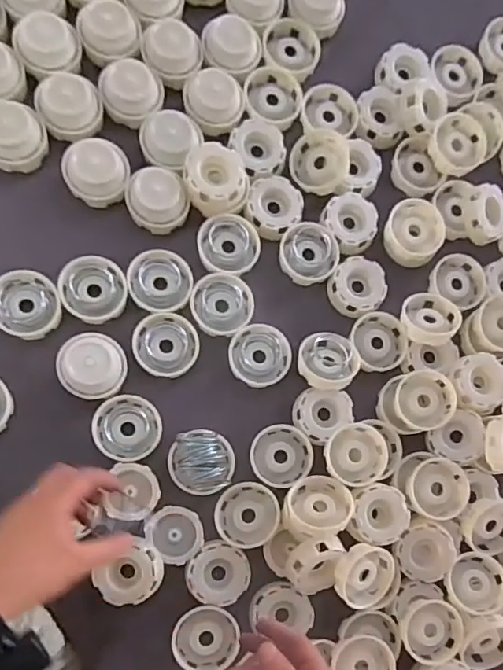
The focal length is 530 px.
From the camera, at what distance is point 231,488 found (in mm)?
539

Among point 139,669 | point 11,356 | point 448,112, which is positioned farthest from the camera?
point 448,112

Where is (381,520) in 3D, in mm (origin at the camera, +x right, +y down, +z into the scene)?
(137, 199, 524)

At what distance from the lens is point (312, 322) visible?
61.8cm

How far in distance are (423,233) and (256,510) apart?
36.6 cm

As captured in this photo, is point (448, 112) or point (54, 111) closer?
point (54, 111)

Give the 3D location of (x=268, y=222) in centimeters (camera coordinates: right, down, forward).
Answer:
(2.0, -11.0, 62.8)

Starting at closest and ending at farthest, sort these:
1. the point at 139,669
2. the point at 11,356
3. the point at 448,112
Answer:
1. the point at 139,669
2. the point at 11,356
3. the point at 448,112

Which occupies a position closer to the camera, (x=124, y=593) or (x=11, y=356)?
(x=124, y=593)

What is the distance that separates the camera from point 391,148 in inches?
27.06

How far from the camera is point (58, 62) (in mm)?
649

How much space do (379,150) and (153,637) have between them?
0.588 meters

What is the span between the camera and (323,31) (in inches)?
28.34

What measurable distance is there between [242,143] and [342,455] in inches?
14.23

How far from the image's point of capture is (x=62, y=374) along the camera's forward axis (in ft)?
1.761

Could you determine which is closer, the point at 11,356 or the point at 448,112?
the point at 11,356

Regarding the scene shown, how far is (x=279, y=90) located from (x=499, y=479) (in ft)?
1.671

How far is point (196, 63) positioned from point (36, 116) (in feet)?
0.592

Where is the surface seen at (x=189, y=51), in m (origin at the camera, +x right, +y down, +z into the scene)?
(-0.063, -0.286, 0.662)

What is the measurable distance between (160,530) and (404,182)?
0.490m

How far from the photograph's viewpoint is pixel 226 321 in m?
0.598

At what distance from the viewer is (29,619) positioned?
1.538 ft

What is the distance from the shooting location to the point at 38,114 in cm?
63.1
